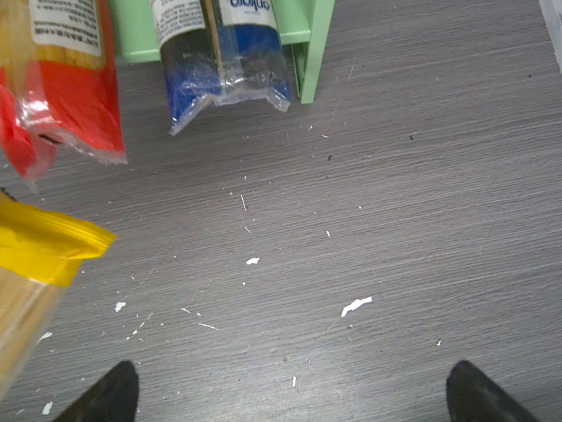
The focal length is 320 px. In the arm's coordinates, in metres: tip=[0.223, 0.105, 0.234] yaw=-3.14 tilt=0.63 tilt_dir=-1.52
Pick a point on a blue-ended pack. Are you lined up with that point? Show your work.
Blue-ended pack: at (223, 59)
Going straight down, the gripper lands at: (301, 285)
Error right in the image ≈ -0.045 m
Error up in the image ≈ 0.139 m
Image right, in the arm's axes = (cos(yaw), sin(yaw)) = (cos(-3.14), sin(-3.14)) = (-1.000, -0.002)
Image up, in the arm's axes = (-sin(yaw), cos(yaw)) = (0.002, -1.000)
Move = error right × image right + error up × image up = -0.045 × (-1.000, -0.002) + 0.139 × (0.002, -1.000) = (0.045, -0.139) m
New position = tip + move = (0.223, 0.105) + (0.045, -0.139) = (0.268, -0.034) m
Distance to move = √(0.045² + (-0.139)²) = 0.146 m
Lined up (within 0.02 m)? 0.146 ≥ 0.02, so no
